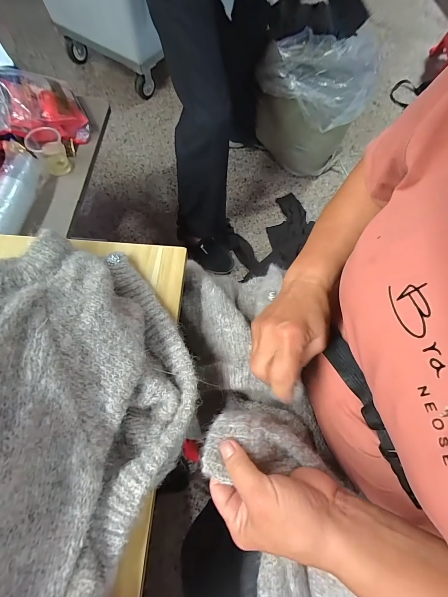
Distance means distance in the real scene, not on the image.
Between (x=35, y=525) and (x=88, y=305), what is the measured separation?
170mm

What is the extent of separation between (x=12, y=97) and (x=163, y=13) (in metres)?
0.381

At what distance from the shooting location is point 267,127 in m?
1.204

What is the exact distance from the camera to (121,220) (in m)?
1.209

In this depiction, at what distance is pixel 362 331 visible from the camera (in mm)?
217

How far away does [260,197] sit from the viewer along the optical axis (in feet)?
4.212

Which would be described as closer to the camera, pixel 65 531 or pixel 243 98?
pixel 65 531

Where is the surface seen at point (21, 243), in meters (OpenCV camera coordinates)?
(-0.259, -0.071, 0.370)

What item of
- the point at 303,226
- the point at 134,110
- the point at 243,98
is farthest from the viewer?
the point at 134,110

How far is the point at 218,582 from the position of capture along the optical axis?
345 millimetres

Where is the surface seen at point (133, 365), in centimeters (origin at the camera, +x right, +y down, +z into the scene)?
(-8.2, 6.1, 26.4)

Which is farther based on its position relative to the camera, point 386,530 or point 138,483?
point 138,483

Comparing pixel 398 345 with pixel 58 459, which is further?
pixel 58 459

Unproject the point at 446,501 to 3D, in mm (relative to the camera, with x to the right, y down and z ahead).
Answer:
(127, 115, 164)

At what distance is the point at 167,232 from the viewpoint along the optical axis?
1206 millimetres

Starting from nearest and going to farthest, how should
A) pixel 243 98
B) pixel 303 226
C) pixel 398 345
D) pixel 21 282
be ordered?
pixel 398 345 < pixel 21 282 < pixel 243 98 < pixel 303 226

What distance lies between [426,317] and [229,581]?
0.385 metres

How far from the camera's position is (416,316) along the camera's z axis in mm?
184

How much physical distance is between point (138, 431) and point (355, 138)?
1657 millimetres

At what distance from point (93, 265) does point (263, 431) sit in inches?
9.13

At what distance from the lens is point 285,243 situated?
117.1 centimetres

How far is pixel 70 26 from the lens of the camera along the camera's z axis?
1290 mm

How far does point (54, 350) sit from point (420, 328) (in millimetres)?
266
